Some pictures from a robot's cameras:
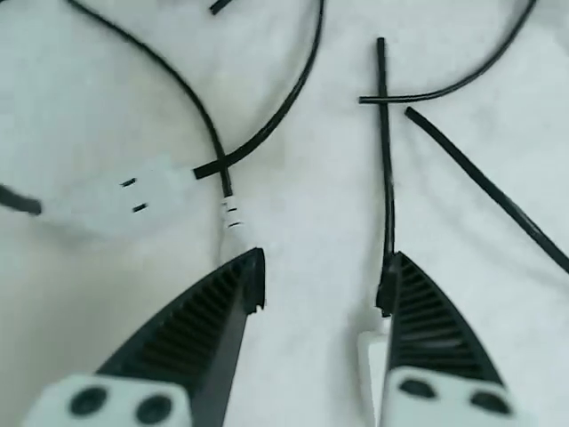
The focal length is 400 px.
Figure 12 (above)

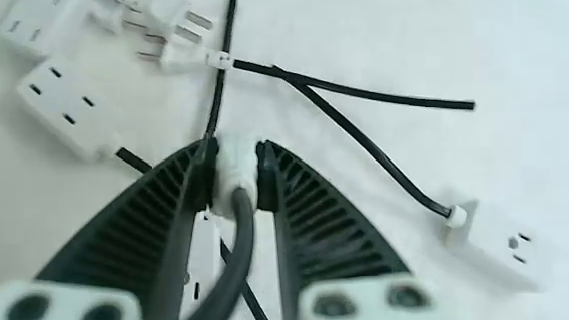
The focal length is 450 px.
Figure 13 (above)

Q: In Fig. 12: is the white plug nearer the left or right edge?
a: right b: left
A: b
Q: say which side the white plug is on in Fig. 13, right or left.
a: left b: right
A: b
